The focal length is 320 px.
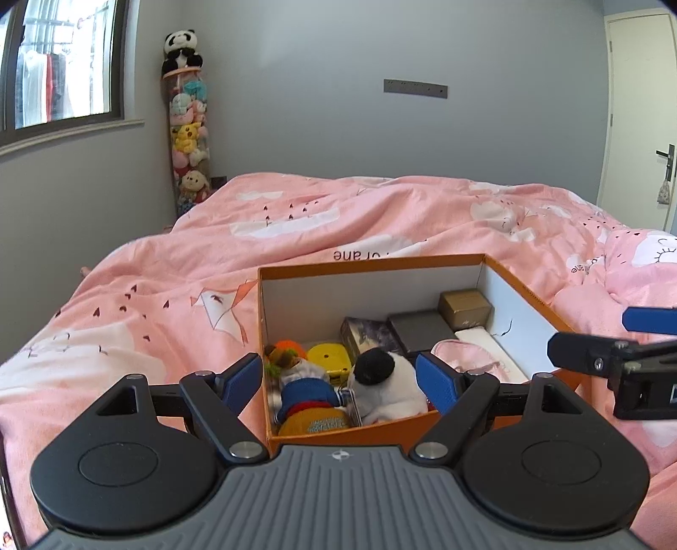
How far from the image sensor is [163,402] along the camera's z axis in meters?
0.08

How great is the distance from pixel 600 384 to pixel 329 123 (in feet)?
6.38

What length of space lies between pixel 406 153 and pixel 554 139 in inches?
44.81

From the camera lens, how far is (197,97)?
158.1cm

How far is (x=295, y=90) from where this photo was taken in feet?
5.60

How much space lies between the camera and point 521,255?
0.57 meters

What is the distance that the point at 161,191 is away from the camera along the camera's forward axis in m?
1.68

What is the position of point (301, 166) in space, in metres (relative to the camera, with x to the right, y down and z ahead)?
(-0.246, -0.754, 1.936)

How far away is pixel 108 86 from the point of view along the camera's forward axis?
44.49 inches

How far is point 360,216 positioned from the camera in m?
0.59

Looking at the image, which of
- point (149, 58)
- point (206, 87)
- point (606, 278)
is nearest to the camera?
point (606, 278)

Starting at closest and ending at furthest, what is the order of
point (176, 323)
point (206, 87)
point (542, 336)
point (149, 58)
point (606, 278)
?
point (542, 336), point (176, 323), point (606, 278), point (149, 58), point (206, 87)

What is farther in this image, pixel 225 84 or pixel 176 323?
pixel 225 84

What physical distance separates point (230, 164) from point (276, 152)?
333mm

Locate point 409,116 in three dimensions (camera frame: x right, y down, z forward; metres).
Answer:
(0.435, -1.037, 1.752)

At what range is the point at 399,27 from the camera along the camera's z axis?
4.828 ft

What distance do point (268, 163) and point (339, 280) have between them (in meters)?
1.82

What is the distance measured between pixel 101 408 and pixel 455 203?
68.6 centimetres

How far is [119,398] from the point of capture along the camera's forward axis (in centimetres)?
7.3

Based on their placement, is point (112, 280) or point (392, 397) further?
point (112, 280)

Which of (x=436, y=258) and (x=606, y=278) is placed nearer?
(x=436, y=258)

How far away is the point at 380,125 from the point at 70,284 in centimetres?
189.6

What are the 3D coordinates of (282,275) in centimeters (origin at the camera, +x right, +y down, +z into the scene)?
(-6.1, -0.8, 33.5)
